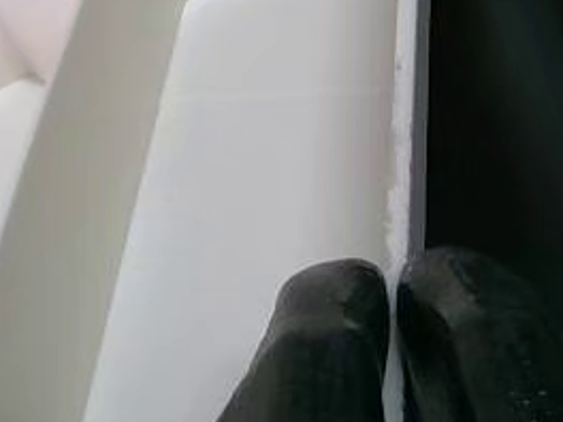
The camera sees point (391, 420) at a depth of 8.2 cm.
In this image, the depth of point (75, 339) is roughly 15.5 cm.
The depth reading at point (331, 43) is 20.8 cm.
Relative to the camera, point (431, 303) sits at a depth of 8.2 cm.
